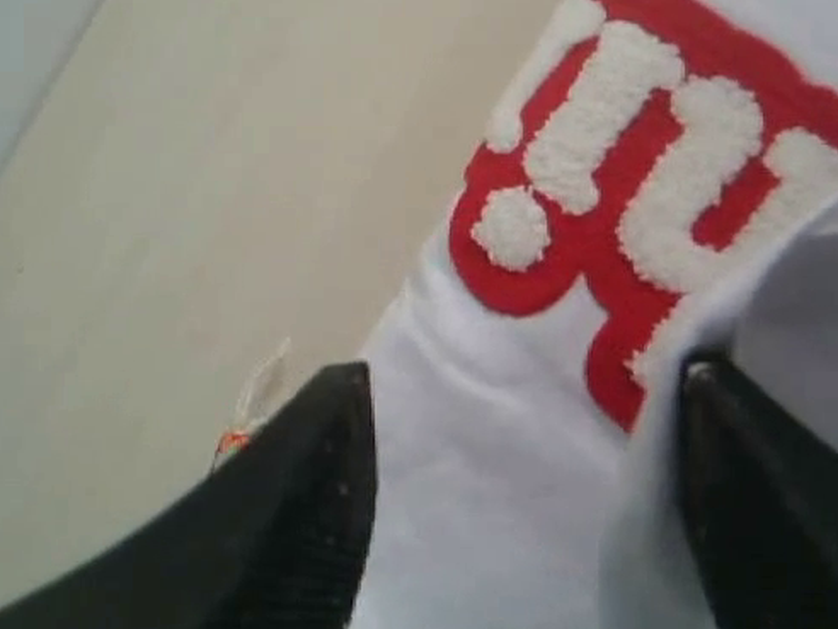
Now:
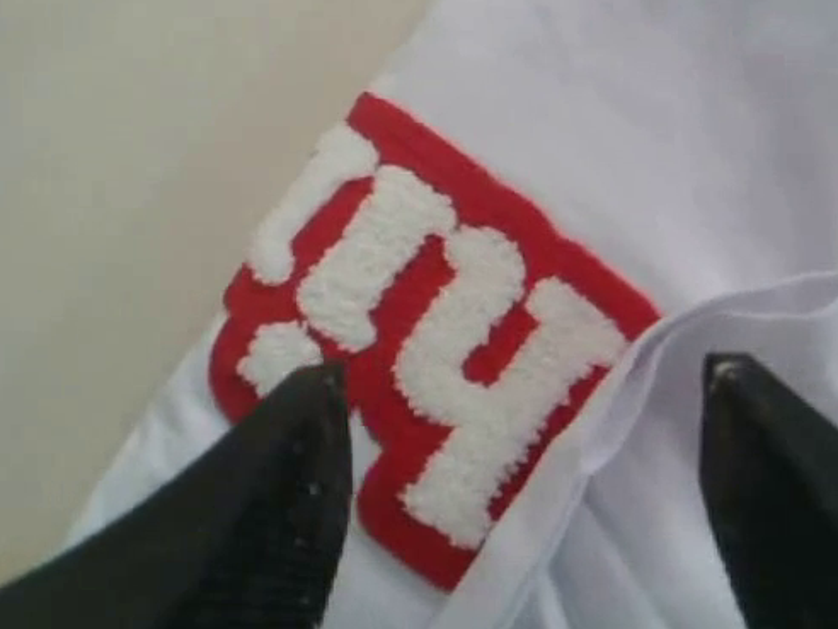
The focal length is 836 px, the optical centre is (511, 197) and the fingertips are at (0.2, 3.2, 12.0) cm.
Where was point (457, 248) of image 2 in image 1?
[685, 101]
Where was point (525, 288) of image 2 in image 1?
[763, 142]
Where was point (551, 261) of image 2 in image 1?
[793, 110]
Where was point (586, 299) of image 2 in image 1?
[837, 150]
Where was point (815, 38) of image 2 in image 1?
out of view
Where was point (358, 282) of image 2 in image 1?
[580, 143]
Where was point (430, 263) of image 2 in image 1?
[655, 119]
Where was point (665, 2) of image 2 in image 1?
out of view
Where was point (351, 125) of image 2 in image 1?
out of view
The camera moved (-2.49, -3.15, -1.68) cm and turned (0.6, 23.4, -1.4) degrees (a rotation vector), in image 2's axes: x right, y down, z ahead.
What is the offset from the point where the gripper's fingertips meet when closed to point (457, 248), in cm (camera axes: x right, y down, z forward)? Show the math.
In image 1: (685, 101)
Lens distortion: small
With the camera's turn undone = (685, 101) rotated by (-0.6, -23.4, 1.4) degrees = (341, 110)
Disparity in y = 110 - 248 = -138 px
Pixels from centre = 110 - 197 = -87 px
Depth = (focal length * move down - pixels from centre * move ahead) / disparity = (836 * (-3.15) - (-87) * (-1.68)) / (-138) = (-2633.4 - 146.16) / (-138) = -2779.56 / (-138) = 20.1 cm
Right of the camera = (x - centre x) * depth / focal length = (457 - 511) * 20.1 / 836 = -1.3 cm
Down from the camera = (y - centre y) * depth / focal length = (248 - 197) * 20.1 / 836 = 1.2 cm
Offset = (right, down, depth) - fingertips = (-1.3, 1.2, 20.1) - (0.2, 3.2, 12.0) = (-1.5, -2.0, 8.1) cm
If I closed now, would that point be between the fingertips? no
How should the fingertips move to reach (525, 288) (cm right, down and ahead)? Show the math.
In image 1: (763, 142)
Lens distortion: small
With the camera's turn undone = (763, 142) rotated by (-0.6, -23.4, 1.4) degrees = (415, 155)
Disparity in y = 155 - 288 = -133 px
Pixels from centre = 155 - 197 = -42 px
Depth = (focal length * move down - pixels from centre * move ahead) / disparity = (836 * (-3.15) - (-42) * (-1.68)) / (-133) = (-2633.4 - 70.56) / (-133) = -2703.96 / (-133) = 20.3 cm
Right of the camera = (x - centre x) * depth / focal length = (525 - 511) * 20.3 / 836 = 0.3 cm
Down from the camera = (y - centre y) * depth / focal length = (288 - 197) * 20.3 / 836 = 2.2 cm
Offset = (right, down, depth) - fingertips = (0.3, 2.2, 20.3) - (0.2, 3.2, 12.0) = (0.1, -1.0, 8.3) cm
If I closed now, would that point be between the fingertips? no
